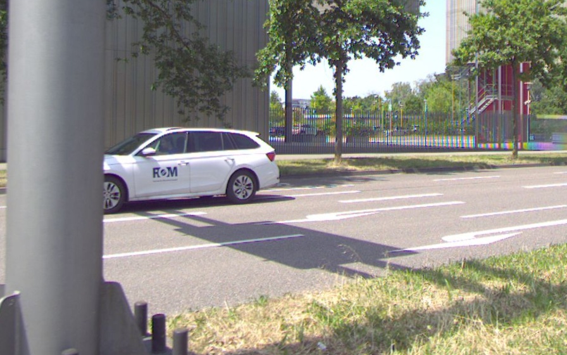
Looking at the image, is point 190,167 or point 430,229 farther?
point 190,167

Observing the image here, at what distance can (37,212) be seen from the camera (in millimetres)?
10251

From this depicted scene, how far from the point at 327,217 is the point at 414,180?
719cm

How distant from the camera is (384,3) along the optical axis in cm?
1926

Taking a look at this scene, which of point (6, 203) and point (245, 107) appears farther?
point (245, 107)

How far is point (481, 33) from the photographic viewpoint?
1016 inches

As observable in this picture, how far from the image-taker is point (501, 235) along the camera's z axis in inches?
308

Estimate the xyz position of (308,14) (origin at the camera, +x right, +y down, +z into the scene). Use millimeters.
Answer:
(862, -5313, 20815)

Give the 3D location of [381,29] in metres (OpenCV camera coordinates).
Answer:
(3.80, -5.49, 23.70)

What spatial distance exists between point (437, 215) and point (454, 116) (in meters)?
26.9

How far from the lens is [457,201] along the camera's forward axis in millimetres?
11401

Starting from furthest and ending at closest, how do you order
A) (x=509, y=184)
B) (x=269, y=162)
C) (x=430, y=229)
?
(x=509, y=184) > (x=269, y=162) > (x=430, y=229)

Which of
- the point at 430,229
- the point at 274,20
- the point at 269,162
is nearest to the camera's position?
the point at 430,229

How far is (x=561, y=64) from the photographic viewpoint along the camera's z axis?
31.6m

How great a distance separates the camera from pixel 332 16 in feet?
71.4

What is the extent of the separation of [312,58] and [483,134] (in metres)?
15.8

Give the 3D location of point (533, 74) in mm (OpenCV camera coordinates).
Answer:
(11109, -4388, 27411)

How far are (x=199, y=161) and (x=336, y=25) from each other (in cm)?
1073

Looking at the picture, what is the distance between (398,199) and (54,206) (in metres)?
6.24

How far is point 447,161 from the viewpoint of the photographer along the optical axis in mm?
23189

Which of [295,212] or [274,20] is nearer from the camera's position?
[295,212]

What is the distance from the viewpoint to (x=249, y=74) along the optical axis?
75.3 ft

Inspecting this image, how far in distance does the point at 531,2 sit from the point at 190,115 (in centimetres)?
1523
